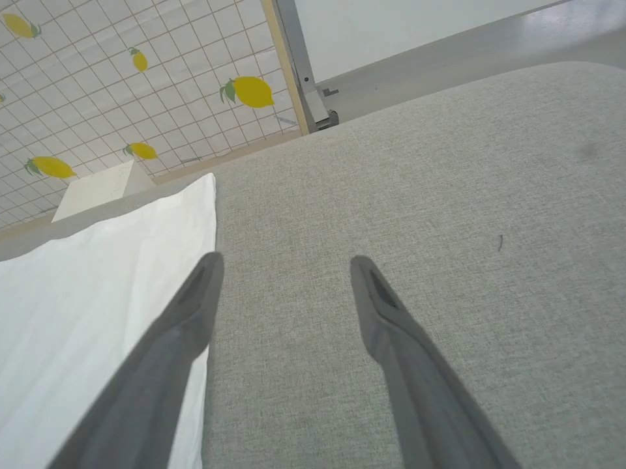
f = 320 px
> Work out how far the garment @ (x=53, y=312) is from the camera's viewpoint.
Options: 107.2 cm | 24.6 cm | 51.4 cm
24.6 cm
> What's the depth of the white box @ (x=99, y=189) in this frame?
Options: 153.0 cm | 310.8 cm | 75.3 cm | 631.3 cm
75.3 cm
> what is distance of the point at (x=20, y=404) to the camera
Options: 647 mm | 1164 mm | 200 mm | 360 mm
200 mm
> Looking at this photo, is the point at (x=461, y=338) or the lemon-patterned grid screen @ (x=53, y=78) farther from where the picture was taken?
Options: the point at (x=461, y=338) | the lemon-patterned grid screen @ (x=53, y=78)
the lemon-patterned grid screen @ (x=53, y=78)
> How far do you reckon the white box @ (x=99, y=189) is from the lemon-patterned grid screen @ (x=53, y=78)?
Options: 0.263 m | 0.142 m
0.263 m
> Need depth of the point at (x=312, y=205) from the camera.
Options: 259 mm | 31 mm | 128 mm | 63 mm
259 mm
